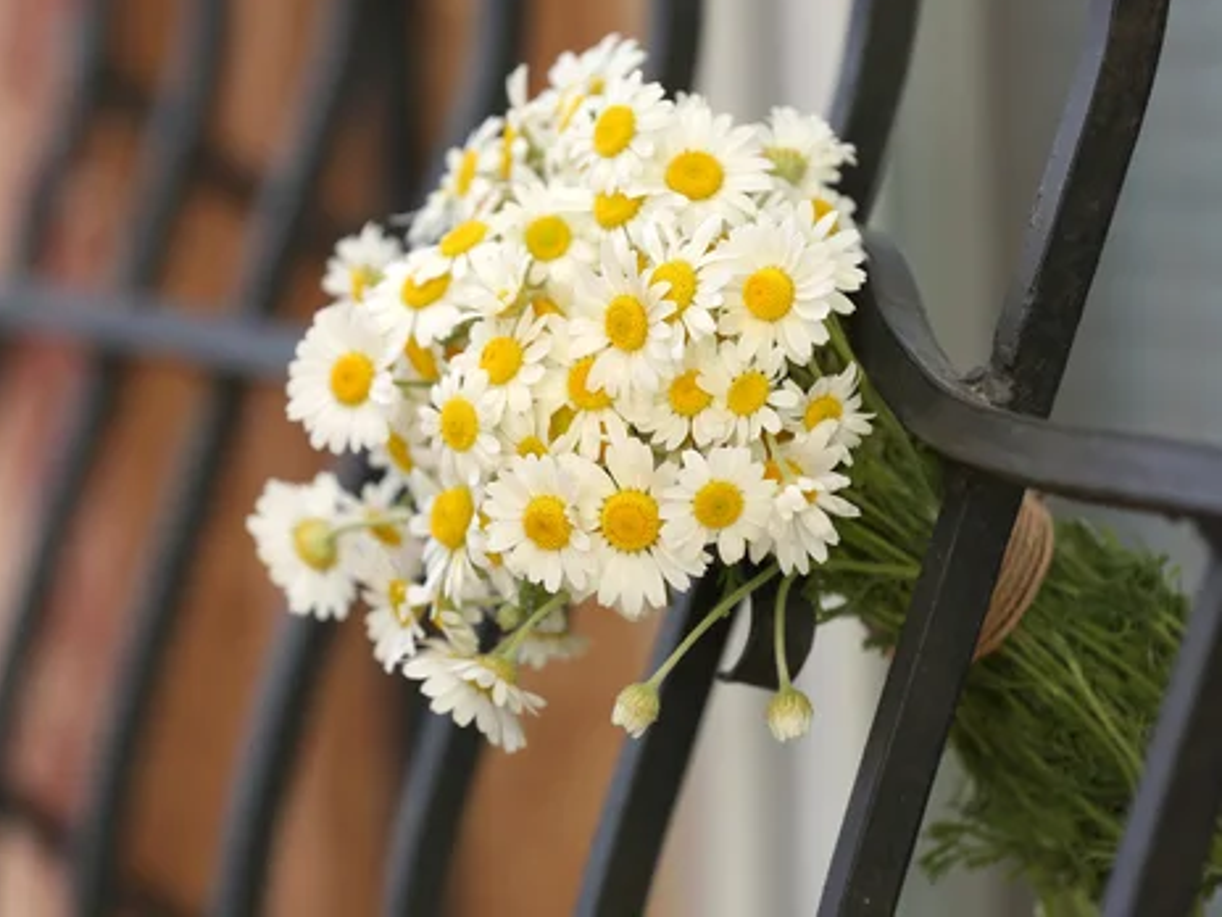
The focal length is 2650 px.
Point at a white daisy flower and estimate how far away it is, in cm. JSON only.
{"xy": [636, 530], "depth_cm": 57.8}
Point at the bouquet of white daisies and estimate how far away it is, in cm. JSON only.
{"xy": [578, 386], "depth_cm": 58.5}
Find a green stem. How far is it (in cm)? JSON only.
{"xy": [712, 620], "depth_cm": 59.2}
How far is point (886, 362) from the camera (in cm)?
60.0
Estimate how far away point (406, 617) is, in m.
0.64
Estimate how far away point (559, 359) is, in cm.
59.1
